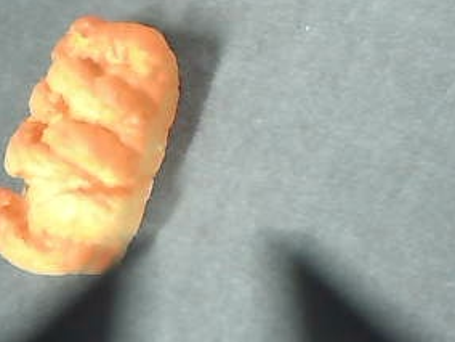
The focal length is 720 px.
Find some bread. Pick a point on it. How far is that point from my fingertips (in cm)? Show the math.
Where the fingertips would meet: at (209, 256), depth ≈ 12.3 cm
Bread: at (88, 148), depth ≈ 28.0 cm
Forward = object depth − fingertip depth = 28.0 − 12.3 = 15.7 cm
Right of the fingertips ≈ -4.5 cm
Down from the fingertips ≈ -0.4 cm
Distance = √(forward² + right² + down²) = √(15.7² + (-4.5)² + (-0.4)²) = 16.3 cm
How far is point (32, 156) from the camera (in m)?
0.285
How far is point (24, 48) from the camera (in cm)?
34.8
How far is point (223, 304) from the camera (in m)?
0.287
